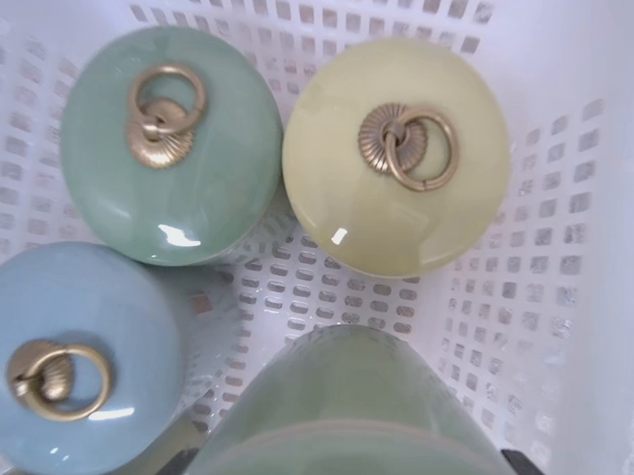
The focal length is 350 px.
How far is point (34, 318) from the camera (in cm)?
12.0
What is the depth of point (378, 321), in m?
0.21
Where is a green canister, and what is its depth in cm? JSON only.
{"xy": [171, 127], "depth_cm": 11.6}
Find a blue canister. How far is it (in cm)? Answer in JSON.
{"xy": [82, 328], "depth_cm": 11.9}
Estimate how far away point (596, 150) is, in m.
0.12
